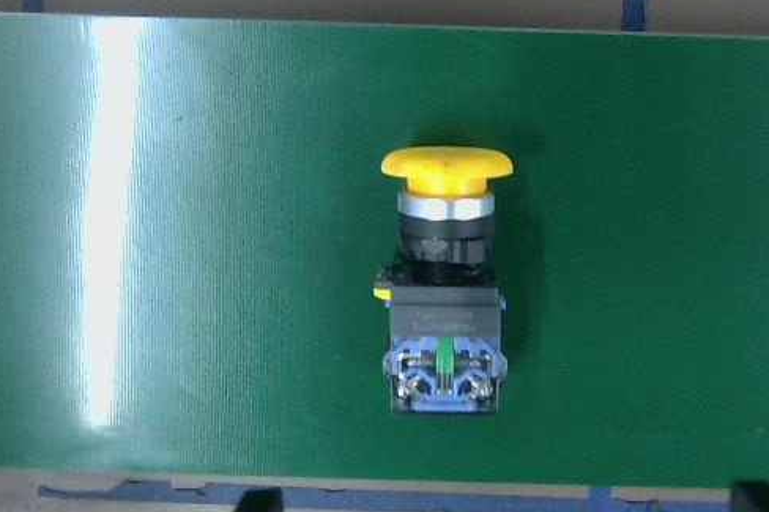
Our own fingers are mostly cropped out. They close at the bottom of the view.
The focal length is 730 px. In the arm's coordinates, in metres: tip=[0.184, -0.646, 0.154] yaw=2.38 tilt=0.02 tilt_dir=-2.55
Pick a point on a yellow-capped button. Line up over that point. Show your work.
Yellow-capped button: pixel (435, 172)
Spot straight below the gripper: (488, 414)
Gap right in the picture ≈ -0.014 m
Gap up in the picture ≈ 0.072 m
Picture right, in the arm's axes = (cos(yaw), sin(yaw)) = (cos(2.38), sin(2.38)) = (-0.724, 0.690)
Picture up, in the arm's axes = (-sin(yaw), cos(yaw)) = (-0.690, -0.724)
Move = gap right · picture right + gap up · picture up = -0.014 · (-0.724, 0.690) + 0.072 · (-0.690, -0.724) = (-0.040, -0.062) m
New position = tip + move = (0.184, -0.646) + (-0.040, -0.062) = (0.144, -0.708) m
Distance to move = √((-0.040)² + (-0.062)²) = 0.074 m
Lined up to begin with (within 0.02 m)? 0.074 ≥ 0.02, so no
